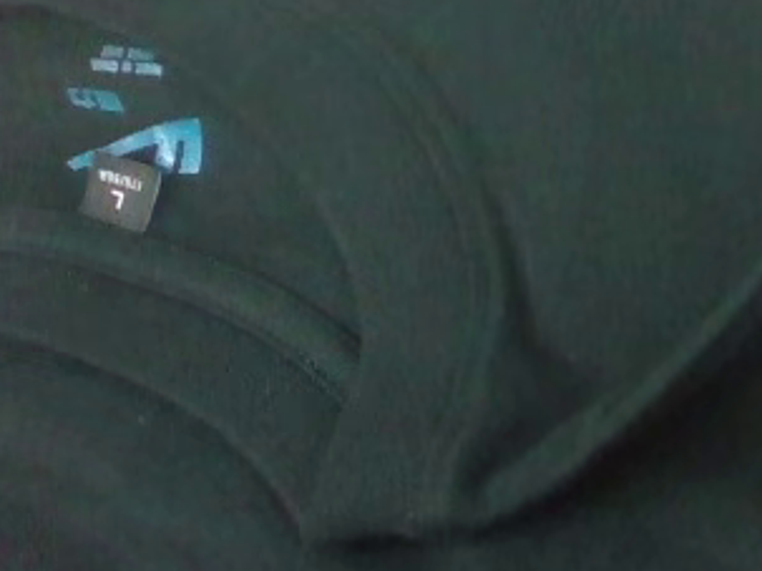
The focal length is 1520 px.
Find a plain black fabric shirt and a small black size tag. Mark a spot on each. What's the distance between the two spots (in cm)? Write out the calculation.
Plain black fabric shirt: at (695, 426), depth ≈ 24.6 cm
Small black size tag: at (124, 187), depth ≈ 31.5 cm
Offset across the image ≈ 12.0 cm
Depth offset = 31.5 - 24.6 = 6.9 cm
Straight-line distance = √(offset across the image² + depth offset²) = √(12.0² + 6.9²) = 13.8 cm
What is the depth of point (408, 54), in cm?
30.1
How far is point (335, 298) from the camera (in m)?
0.286
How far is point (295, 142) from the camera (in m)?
0.303
